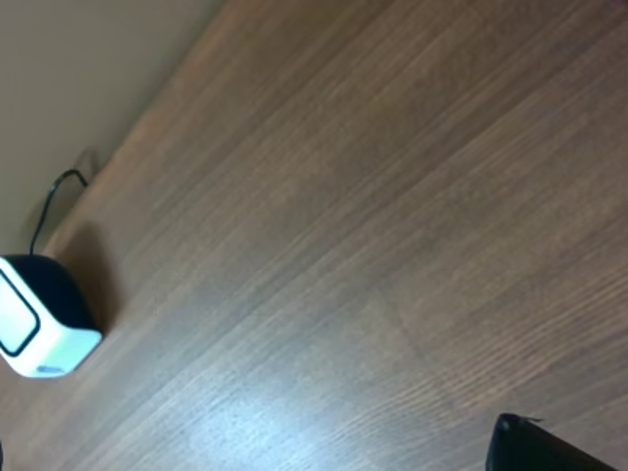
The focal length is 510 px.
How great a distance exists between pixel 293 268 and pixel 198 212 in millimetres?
112

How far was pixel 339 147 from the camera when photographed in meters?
0.394

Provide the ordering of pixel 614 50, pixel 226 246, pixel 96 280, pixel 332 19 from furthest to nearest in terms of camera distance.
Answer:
1. pixel 96 280
2. pixel 226 246
3. pixel 332 19
4. pixel 614 50

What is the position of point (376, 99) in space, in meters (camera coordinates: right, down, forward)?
(0.044, -0.099, 0.383)

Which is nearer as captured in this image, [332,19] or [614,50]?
[614,50]

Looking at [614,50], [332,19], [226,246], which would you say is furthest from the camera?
[226,246]

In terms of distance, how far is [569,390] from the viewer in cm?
31.7

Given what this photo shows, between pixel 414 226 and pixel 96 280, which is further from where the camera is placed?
pixel 96 280

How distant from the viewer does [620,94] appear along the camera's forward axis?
1.038 feet

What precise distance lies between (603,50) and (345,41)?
0.168m

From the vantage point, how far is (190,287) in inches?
17.87

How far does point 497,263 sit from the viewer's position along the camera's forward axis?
340mm

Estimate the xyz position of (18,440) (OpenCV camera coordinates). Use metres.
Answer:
(-0.360, 0.250, 0.566)

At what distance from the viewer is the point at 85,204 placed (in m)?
0.529

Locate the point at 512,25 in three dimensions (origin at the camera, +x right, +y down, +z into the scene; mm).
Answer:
(124, -133, 345)

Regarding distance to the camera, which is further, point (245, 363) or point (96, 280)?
point (96, 280)

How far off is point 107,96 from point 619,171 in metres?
0.411

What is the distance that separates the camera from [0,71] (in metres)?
0.384

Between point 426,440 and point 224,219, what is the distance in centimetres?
23.4

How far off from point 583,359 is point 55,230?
20.24 inches

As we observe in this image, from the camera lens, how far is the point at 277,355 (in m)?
0.408

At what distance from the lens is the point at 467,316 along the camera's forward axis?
345mm

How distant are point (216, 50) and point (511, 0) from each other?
0.239 metres
